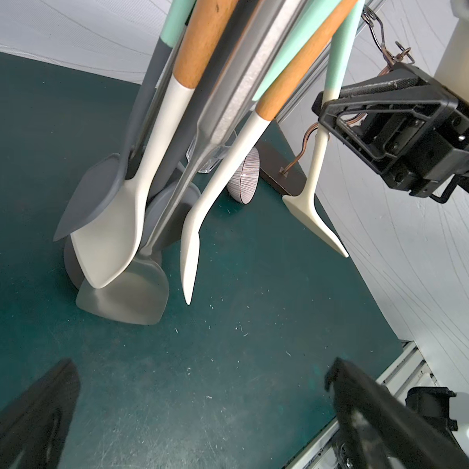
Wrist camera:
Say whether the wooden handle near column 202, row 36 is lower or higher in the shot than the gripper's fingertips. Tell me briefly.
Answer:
The wooden handle near column 202, row 36 is higher in the shot.
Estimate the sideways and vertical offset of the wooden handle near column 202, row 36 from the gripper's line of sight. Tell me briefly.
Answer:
0.1 cm left and 10.7 cm up in the tool frame.
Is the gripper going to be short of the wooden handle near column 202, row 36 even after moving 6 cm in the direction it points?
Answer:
yep
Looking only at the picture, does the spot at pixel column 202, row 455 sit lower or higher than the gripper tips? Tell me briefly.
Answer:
The spot at pixel column 202, row 455 is lower in the picture.
